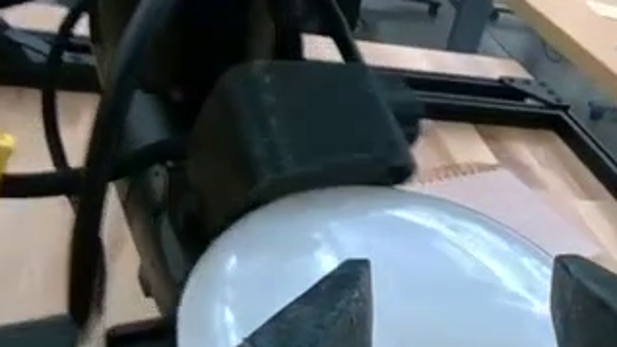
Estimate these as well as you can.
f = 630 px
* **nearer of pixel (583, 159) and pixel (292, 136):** Pixel (292, 136)
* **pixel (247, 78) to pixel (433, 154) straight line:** 39 cm
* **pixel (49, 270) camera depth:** 38 cm
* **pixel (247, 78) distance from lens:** 17 cm
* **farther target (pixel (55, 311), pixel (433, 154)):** Pixel (433, 154)
